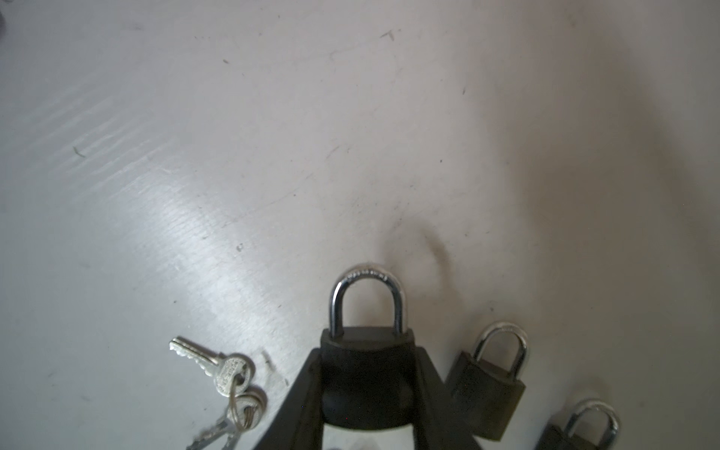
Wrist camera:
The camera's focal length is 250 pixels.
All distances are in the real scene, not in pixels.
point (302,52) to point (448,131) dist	7.4 cm
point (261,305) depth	11.8 cm
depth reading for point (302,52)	11.3 cm
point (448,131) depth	11.9 cm
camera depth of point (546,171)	12.3 cm
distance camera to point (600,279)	12.8 cm
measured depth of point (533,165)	12.2 cm
